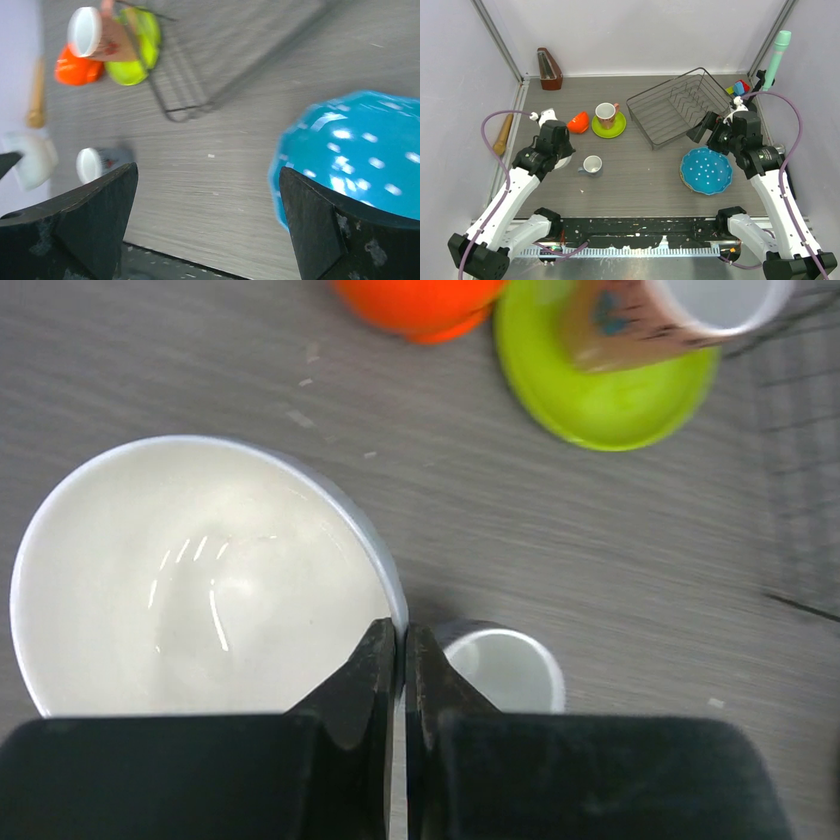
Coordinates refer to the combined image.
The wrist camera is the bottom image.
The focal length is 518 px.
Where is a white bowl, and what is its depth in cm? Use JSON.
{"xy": [198, 579], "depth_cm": 18.3}
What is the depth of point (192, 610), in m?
0.184
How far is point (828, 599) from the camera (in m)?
0.393
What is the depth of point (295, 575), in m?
0.180
